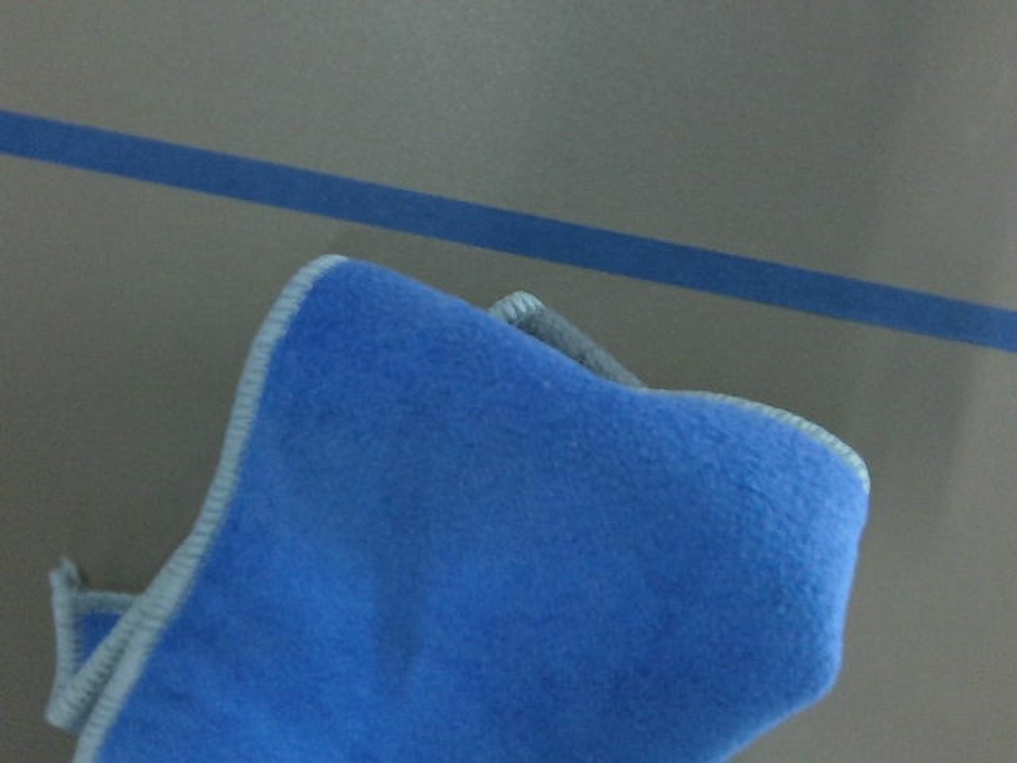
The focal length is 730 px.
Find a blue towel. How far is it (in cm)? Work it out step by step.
Position in the image: (467, 547)
Endpoints: (202, 510), (865, 510)
Size in the image = 865 - 202 = 663 px
Actual size ≈ 13.8 cm
Depth = focal length * actual size / size in the image = 730 * 13.8 / 663 = 15.2 cm
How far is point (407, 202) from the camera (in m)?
0.180
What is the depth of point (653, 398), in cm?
15.1
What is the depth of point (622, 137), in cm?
18.0
